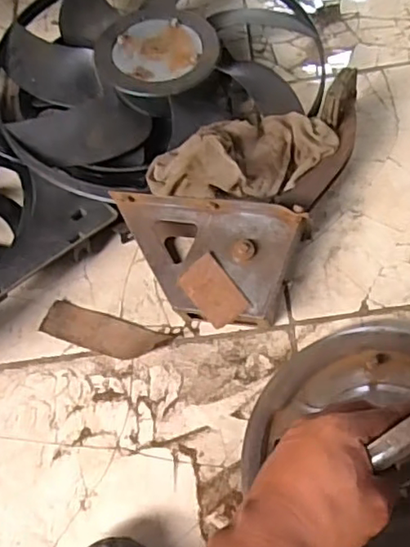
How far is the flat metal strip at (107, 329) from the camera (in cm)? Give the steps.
Edges: (50, 307), (168, 344)
Physical size ≈ 15.9 cm
Size in pixels = sqrt((168 - 50)^2 + (344 - 307)^2) = 124 px
Focal length ≈ 590 px
Depth = focal length * physical size / size in pixels = 590 * 15.9 / 124 = 75.7 cm
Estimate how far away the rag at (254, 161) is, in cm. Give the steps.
Edges: (146, 174), (336, 149)
Physical size ≈ 24.3 cm
Size in pixels = sqrt((336 - 146)^2 + (174 - 149)^2) = 192 px
Depth = focal length * physical size / size in pixels = 590 * 24.3 / 192 = 74.7 cm
